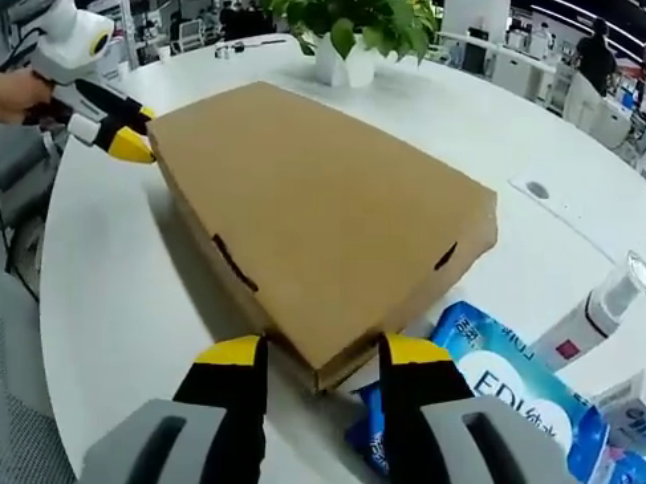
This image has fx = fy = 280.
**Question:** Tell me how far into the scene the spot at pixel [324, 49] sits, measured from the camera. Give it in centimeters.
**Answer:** ~48.2 centimeters

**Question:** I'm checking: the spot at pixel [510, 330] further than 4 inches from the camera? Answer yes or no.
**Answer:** yes

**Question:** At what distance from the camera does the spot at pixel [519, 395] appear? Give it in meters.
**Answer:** ~0.117 meters

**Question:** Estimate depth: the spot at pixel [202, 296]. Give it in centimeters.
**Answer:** ~21.0 centimeters

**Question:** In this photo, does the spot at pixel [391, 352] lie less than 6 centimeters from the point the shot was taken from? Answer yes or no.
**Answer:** no

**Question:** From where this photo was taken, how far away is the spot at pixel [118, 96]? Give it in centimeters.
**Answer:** ~21.3 centimeters

